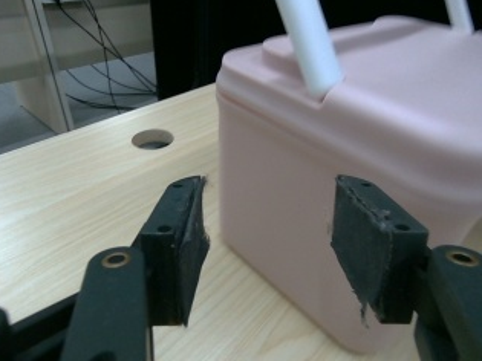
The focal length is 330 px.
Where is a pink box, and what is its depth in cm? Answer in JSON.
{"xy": [409, 147], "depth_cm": 12.8}
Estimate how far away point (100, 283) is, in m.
0.06
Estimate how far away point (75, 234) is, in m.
0.27
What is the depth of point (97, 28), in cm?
138.3
